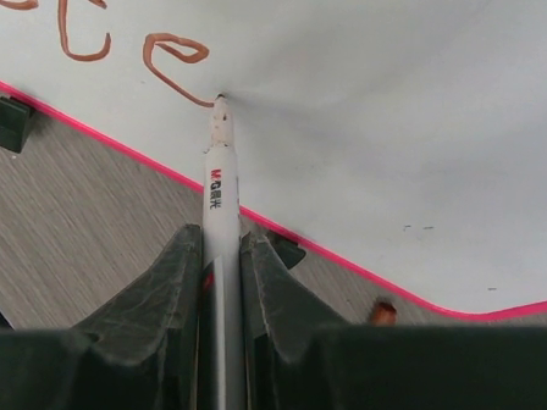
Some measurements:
Does the gap between the lens and the spot at column 9, row 4 exceed 270 mm? (yes/no)

No

Is the spot at column 506, row 171 in excess of 97 mm from the lens? (yes/no)

Yes

what depth is the spot at column 337, row 128 at
Reply in plain English.

The camera is 180 mm from the spot at column 337, row 128.

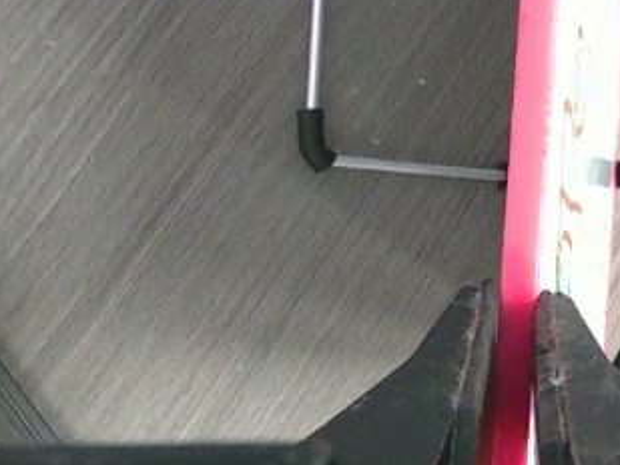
Does the gap between the lens and the spot at column 464, row 255 exceed 200 mm? (yes/no)

Yes

Is the spot at column 562, row 289 in excess of 300 mm from the lens? (yes/no)

No

what depth is the spot at column 528, row 37 at
Reply in plain English.

The camera is 135 mm from the spot at column 528, row 37.

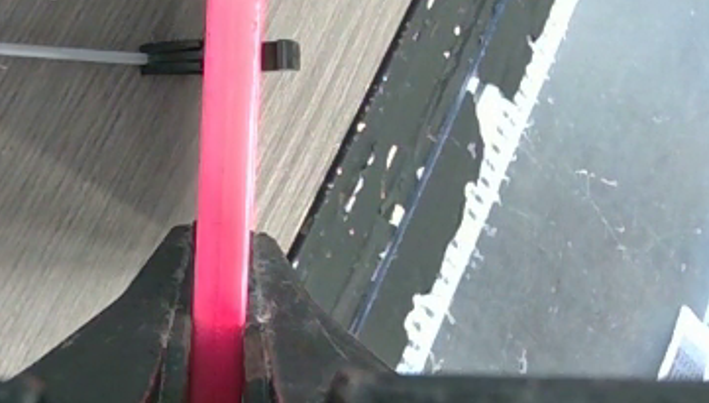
Does the gap between the lens and the spot at column 627, row 362 exceed 930 mm? (yes/no)

No

Is the spot at column 305, row 69 in excess of 200 mm from the lens? (yes/no)

Yes

what depth is the spot at column 61, row 99 at
Reply in plain English.

The camera is 326 mm from the spot at column 61, row 99.

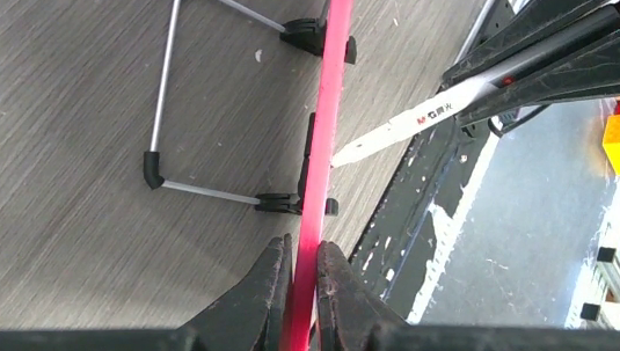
Does the gap between the lens and the spot at column 154, row 81 exceed 200 mm? (yes/no)

Yes

Is the spot at column 446, row 138 in excess of 260 mm from the lens? (yes/no)

Yes

what depth is the spot at column 180, row 207 at
Reply in plain English.

The camera is 364 mm from the spot at column 180, row 207.

